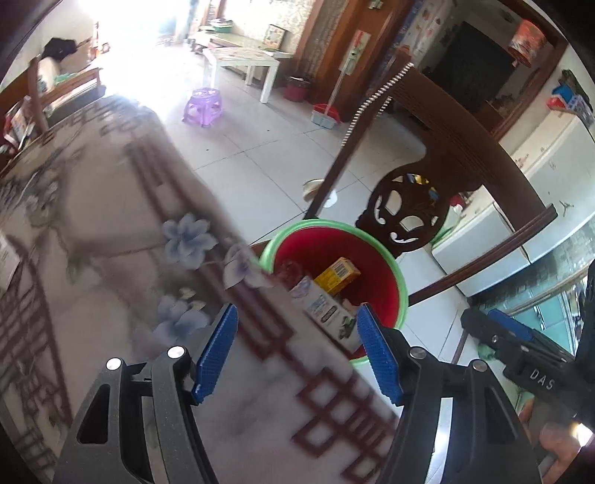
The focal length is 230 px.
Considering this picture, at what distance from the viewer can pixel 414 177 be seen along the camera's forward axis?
0.390 m

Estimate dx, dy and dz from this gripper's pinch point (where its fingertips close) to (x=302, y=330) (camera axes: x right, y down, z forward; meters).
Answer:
(0.005, 0.040, 0.076)

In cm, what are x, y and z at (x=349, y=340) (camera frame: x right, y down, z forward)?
(8.2, 14.2, 33.8)

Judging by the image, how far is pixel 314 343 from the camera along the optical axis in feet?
0.669

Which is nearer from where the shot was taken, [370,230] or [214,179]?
[370,230]

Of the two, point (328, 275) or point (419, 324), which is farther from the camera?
point (419, 324)

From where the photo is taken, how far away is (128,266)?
18.3 centimetres

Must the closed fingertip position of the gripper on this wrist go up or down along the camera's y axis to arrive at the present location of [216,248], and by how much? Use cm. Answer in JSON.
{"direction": "up", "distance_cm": 3.8}

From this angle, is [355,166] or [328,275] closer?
[328,275]

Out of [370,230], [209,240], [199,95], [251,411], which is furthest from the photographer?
[199,95]

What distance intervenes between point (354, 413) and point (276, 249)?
9.11 inches

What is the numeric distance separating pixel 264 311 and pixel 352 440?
0.160 m

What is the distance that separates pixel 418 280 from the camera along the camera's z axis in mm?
1271

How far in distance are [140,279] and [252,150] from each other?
139.9cm

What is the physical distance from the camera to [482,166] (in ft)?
0.920

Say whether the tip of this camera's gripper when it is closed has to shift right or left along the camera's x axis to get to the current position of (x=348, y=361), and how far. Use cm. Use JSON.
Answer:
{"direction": "right", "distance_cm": 5.2}

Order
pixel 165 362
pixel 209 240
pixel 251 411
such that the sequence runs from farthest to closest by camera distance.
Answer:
1. pixel 209 240
2. pixel 251 411
3. pixel 165 362

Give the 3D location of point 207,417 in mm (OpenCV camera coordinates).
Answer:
(-77, 141, 145)

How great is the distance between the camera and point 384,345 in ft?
0.269

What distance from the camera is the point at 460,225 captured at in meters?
1.208

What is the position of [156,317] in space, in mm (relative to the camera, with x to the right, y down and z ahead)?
(-128, 60, 172)

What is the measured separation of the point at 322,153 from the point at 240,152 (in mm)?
604

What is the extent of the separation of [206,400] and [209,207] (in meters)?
0.199

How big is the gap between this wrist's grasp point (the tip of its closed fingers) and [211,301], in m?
0.102

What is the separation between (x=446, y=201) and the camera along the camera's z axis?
0.358 m

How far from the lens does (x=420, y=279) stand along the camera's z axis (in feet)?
4.207

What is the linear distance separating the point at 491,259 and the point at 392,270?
20.1cm
